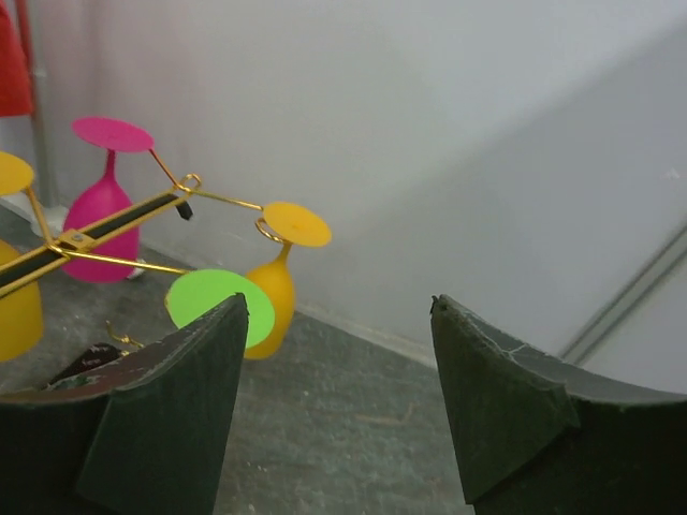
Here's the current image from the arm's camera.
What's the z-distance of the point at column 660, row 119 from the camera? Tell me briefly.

About 0.522 meters.

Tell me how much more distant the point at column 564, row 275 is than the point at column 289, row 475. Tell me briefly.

Approximately 0.149 meters.

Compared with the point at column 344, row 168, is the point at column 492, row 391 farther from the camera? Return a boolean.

False

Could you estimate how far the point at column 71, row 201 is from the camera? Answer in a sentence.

The depth is 0.733 meters.

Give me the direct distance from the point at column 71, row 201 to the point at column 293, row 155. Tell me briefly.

About 0.428 meters apart.

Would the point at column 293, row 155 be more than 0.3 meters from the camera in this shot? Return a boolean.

True

